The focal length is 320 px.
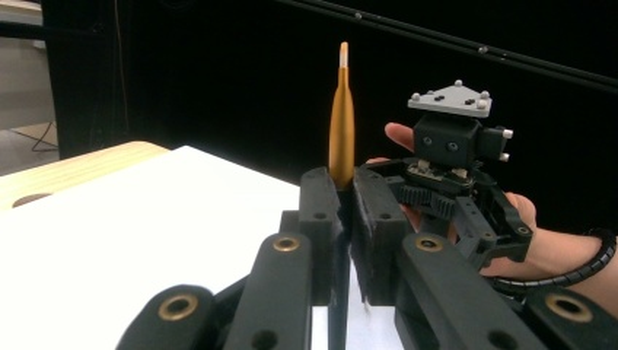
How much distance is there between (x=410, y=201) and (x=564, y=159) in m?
1.094

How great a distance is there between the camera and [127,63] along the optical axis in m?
1.244

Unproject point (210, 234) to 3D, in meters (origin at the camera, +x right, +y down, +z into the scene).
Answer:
(-0.118, 0.070, 0.377)

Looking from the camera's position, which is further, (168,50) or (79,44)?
(168,50)

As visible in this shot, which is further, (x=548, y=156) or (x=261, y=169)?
(x=261, y=169)

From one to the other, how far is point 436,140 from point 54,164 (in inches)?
20.52

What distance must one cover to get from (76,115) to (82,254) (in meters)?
1.163

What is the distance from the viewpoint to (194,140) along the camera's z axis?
4.672 ft

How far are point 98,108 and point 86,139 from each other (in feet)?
0.445

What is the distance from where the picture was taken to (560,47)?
36.86 inches

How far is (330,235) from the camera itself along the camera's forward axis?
2.99 inches

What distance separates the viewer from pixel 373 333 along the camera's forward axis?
0.997 feet

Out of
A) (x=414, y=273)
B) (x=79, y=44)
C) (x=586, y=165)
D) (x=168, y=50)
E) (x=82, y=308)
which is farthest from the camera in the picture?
(x=168, y=50)

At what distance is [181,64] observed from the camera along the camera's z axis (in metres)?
1.328

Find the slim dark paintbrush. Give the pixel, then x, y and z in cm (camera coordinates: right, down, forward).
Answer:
[341,115], at (1.0, -1.8, 9.8)

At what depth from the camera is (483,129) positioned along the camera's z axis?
23.0cm

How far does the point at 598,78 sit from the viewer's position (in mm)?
927

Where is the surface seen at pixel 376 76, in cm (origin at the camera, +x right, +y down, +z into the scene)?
(23.3, -34.1, 109.3)
